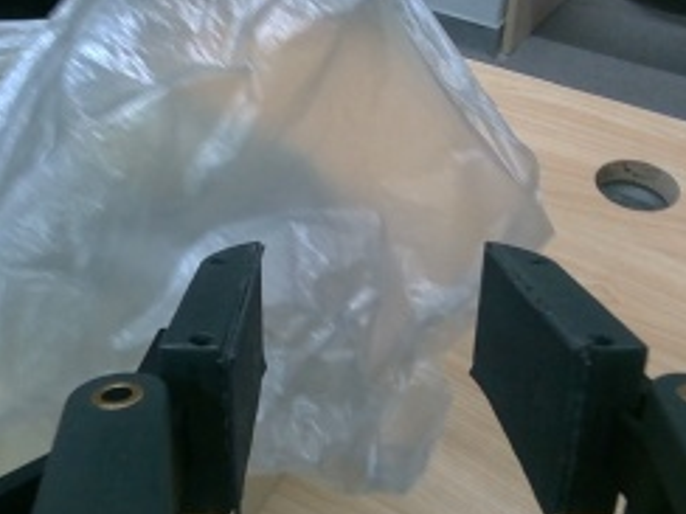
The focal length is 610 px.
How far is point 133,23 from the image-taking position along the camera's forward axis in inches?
6.15

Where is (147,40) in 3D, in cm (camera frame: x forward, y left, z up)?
(15.5, 5.1, 5.6)

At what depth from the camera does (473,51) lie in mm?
1594

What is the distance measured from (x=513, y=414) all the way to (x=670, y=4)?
6.578ft

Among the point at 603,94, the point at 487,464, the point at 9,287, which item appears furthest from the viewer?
the point at 603,94

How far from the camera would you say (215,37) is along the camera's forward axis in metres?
0.158

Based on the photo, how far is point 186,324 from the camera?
0.075m

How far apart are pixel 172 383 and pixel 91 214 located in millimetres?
88

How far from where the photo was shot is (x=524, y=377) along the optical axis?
0.275 ft

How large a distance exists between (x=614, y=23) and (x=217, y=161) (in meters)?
1.812

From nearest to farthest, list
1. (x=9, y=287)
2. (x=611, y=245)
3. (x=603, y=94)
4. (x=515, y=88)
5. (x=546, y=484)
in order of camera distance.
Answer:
(x=546, y=484) < (x=9, y=287) < (x=611, y=245) < (x=515, y=88) < (x=603, y=94)

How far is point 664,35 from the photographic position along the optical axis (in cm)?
162.4

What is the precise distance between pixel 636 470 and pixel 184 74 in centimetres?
13.0

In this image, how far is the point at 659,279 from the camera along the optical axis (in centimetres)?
33.7

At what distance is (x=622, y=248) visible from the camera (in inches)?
13.90

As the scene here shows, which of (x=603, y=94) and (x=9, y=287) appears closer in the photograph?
(x=9, y=287)

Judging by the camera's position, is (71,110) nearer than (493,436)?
Yes

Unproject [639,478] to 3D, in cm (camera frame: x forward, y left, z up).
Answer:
(6.9, -3.3, -2.5)

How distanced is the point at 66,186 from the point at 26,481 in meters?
0.096

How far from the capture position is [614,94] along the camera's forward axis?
146.3cm

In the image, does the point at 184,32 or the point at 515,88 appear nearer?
the point at 184,32

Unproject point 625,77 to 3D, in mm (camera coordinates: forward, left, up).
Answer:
(1507, -687, 439)

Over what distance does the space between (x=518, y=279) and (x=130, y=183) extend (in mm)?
99
